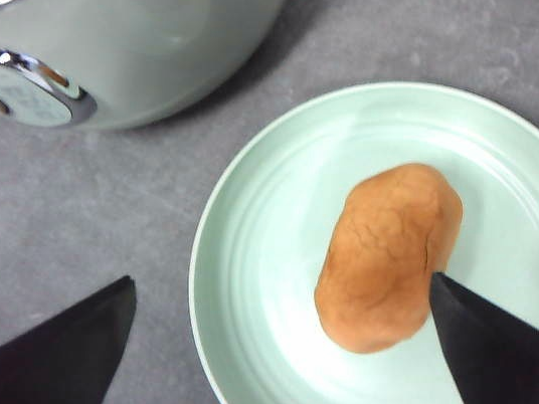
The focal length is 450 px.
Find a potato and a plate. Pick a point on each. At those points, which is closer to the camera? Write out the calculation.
Potato: at (398, 224), depth ≈ 19.1 cm
Plate: at (526, 246), depth ≈ 22.2 cm
Compare the depths: 19.1 < 22.2
Closer to the camera: potato
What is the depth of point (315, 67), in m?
0.29
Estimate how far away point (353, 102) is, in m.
0.25
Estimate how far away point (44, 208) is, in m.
0.32
